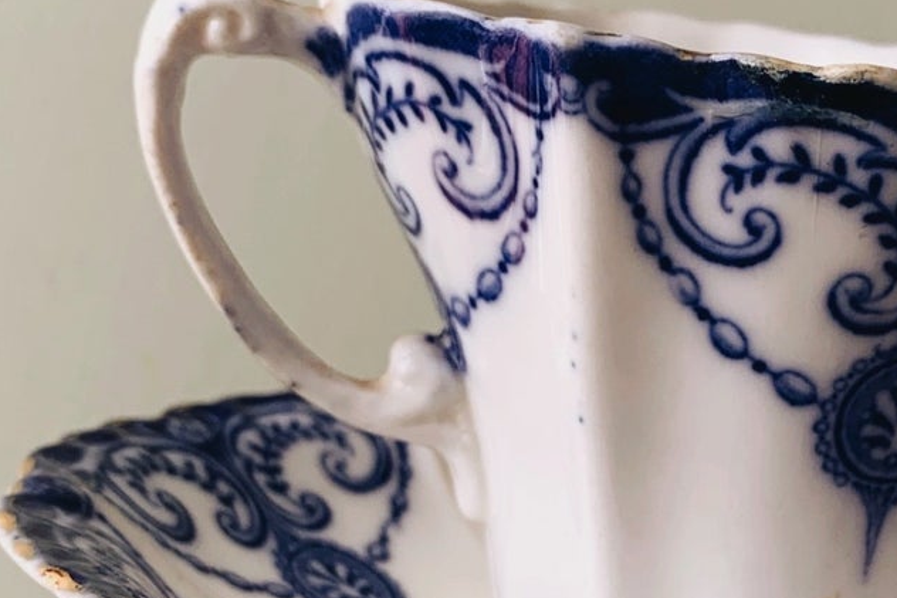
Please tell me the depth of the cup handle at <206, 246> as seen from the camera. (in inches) 11.1
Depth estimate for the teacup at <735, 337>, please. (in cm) 25.7
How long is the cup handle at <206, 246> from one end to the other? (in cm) 5.8
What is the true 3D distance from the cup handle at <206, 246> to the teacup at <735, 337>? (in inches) 2.3
